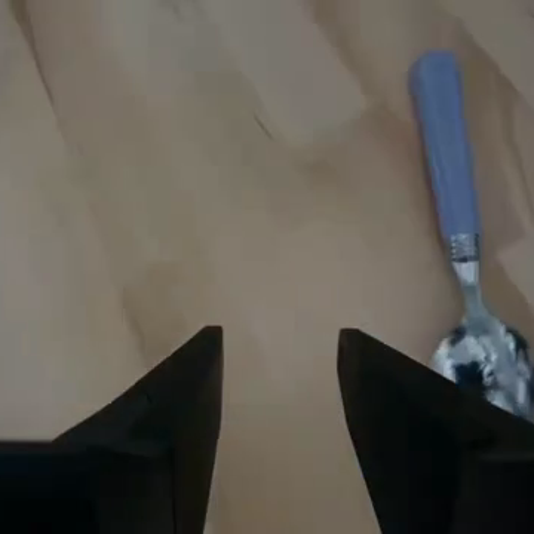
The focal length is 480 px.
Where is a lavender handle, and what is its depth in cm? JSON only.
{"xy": [435, 73], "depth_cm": 20.0}
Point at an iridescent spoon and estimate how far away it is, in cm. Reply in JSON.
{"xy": [481, 358], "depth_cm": 16.5}
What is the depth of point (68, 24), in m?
0.26
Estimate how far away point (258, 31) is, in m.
0.23
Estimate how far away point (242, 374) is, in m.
0.19
